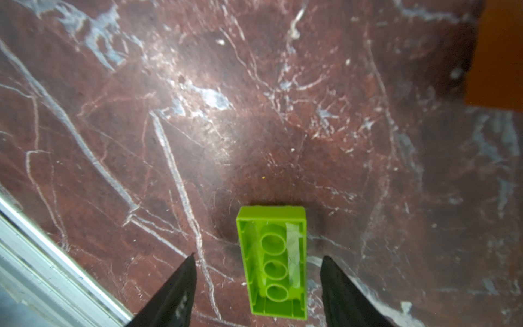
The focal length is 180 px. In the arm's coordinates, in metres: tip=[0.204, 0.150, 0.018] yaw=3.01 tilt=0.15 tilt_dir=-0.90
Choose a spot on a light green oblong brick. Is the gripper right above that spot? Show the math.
Light green oblong brick: at (271, 263)
Spot straight below the gripper: (259, 260)
Offset right in the image ≈ 0.006 m
Offset up in the image ≈ -0.002 m
Image right, in the arm's axes = (cos(yaw), sin(yaw)) = (cos(3.01), sin(3.01)) = (-0.991, 0.131)
Image up, in the arm's axes = (-sin(yaw), cos(yaw)) = (-0.131, -0.991)
Move = offset right * image right + offset up * image up = 0.006 * (-0.991, 0.131) + (-0.002) * (-0.131, -0.991) = (-0.006, 0.003) m
Goal = tip + move = (0.204, 0.150) + (-0.006, 0.003) = (0.198, 0.153) m
Distance to move = sqrt((-0.006)^2 + 0.003^2) = 0.007 m
Lined up (within 0.02 m)? 0.007 < 0.02, so yes
